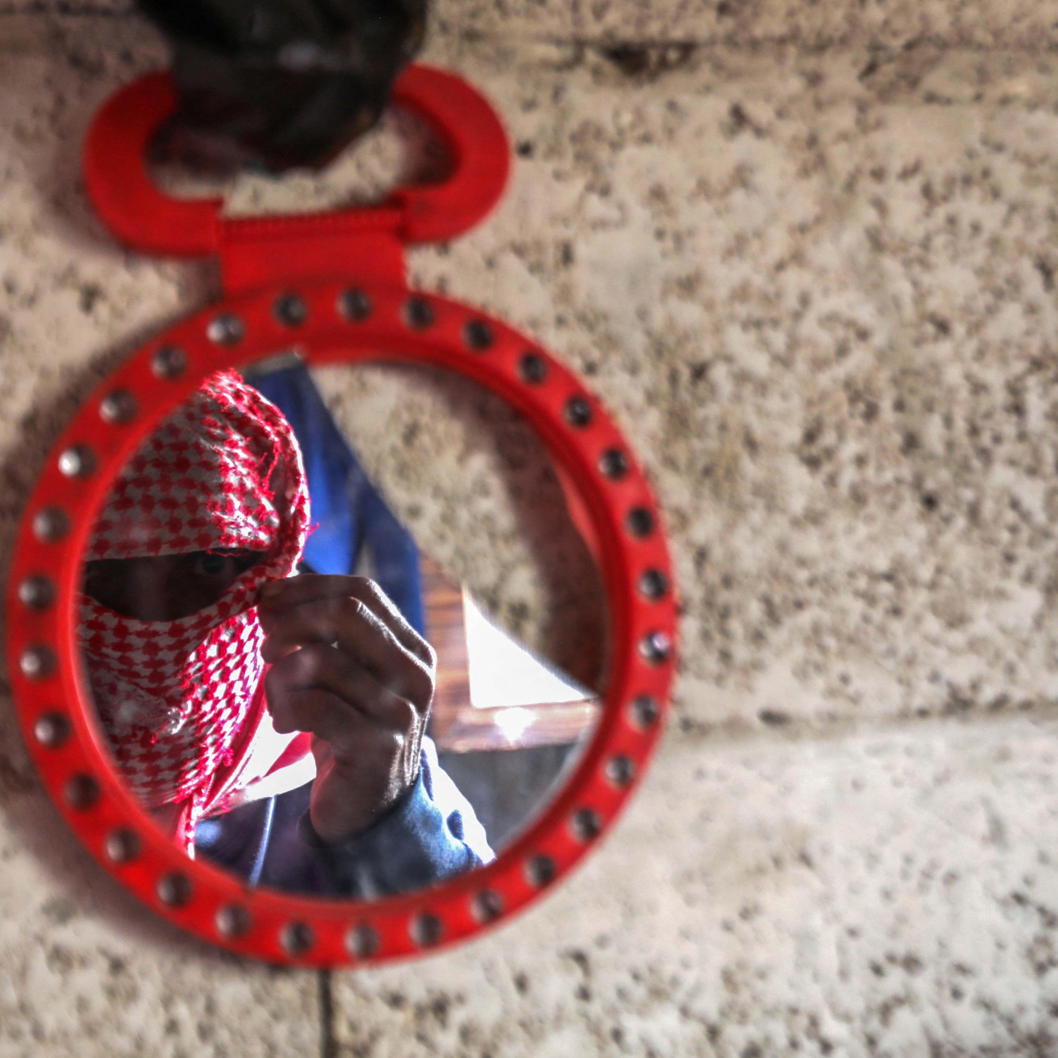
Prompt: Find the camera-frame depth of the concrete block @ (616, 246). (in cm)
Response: ~46 centimetres.

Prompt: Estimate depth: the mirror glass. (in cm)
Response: ~42 centimetres.

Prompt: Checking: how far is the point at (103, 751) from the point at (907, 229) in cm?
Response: ~31 centimetres.

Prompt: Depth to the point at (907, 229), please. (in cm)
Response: ~47 centimetres.

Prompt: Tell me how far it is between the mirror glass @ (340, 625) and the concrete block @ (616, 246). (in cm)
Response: ~15 centimetres.

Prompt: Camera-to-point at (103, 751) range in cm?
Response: ~42 centimetres.

